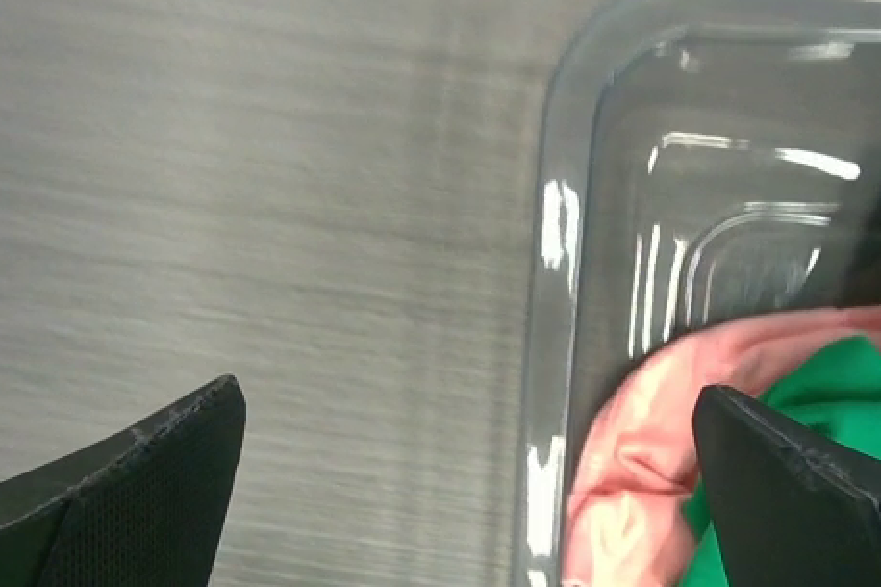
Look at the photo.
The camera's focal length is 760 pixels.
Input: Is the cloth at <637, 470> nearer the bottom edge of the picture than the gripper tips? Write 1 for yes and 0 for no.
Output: 1
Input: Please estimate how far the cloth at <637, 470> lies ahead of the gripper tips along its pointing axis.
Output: 5.2 cm
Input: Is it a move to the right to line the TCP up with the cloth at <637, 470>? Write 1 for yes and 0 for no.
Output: 1
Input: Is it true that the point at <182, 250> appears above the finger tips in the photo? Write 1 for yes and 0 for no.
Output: 1
